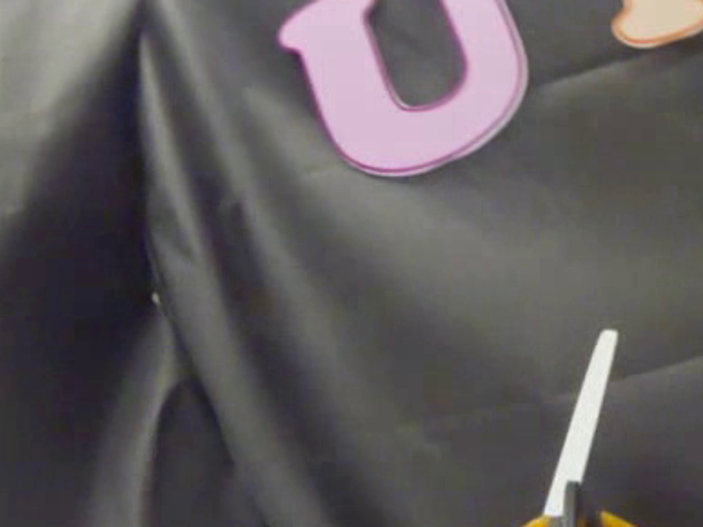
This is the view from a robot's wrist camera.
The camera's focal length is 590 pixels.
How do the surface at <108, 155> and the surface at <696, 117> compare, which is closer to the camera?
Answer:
The surface at <696, 117>.
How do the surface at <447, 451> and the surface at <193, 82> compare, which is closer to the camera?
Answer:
The surface at <447, 451>.
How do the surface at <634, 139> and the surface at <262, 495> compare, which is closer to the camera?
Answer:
The surface at <634, 139>.
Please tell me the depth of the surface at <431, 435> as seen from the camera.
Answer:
~585 mm.
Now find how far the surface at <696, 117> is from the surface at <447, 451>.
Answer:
~469 mm.
